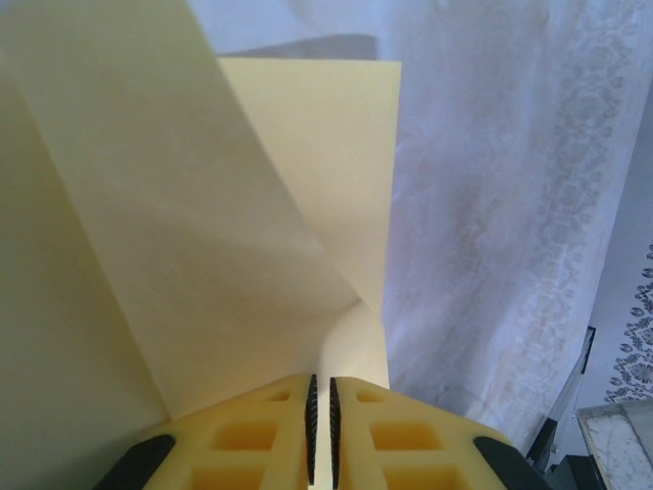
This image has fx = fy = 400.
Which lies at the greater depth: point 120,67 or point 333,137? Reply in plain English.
I think point 333,137.
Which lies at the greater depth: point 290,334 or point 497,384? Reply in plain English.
I think point 497,384.
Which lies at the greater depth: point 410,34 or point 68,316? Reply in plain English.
I think point 410,34.
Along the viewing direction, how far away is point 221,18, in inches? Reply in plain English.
Somewhere near 2.4 inches.
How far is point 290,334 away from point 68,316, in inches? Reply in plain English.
It comes to 1.8 inches.
